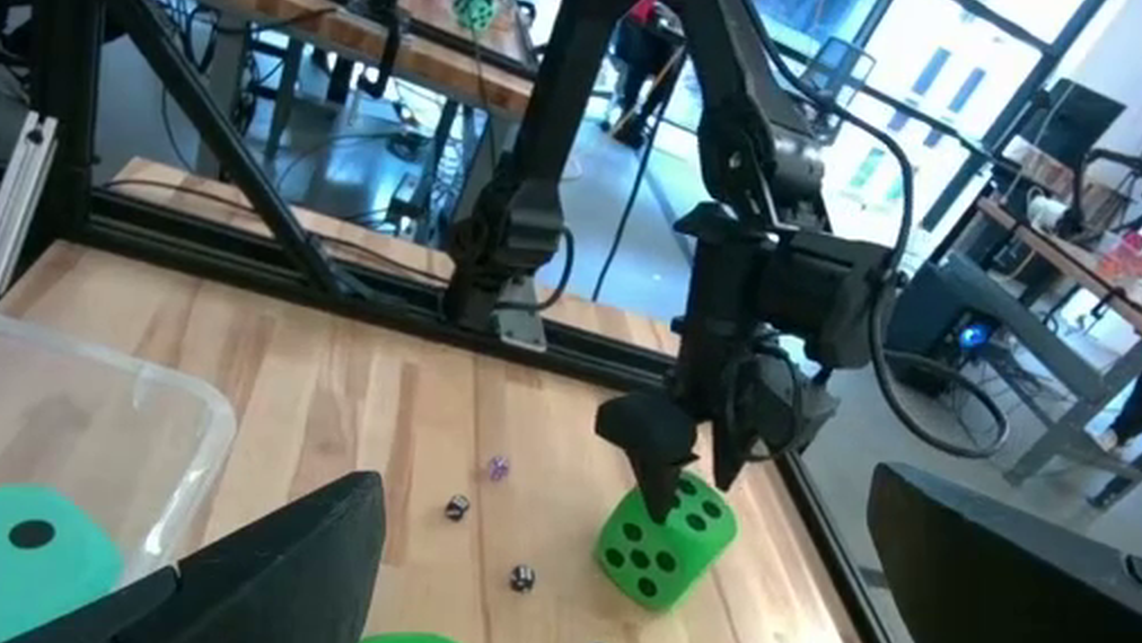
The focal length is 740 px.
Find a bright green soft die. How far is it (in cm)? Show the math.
Location: (657, 556)
Endpoints: (619, 585), (708, 486)
Size in the image = sqrt((708 - 619)**2 + (585 - 486)**2) = 133 px
True size ~ 10.3 cm
Distance from the camera = focal length * true size / size in the image = 740 * 10.3 / 133 = 57.3 cm
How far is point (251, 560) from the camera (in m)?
0.075
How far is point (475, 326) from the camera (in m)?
0.742
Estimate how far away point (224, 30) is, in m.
1.467
